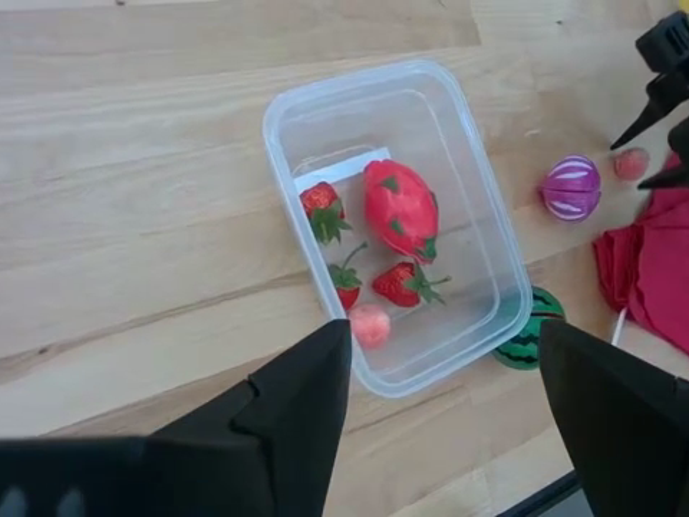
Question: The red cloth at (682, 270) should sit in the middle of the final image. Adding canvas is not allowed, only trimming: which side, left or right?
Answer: Left

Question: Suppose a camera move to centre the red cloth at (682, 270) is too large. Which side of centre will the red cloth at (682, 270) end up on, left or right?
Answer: Left

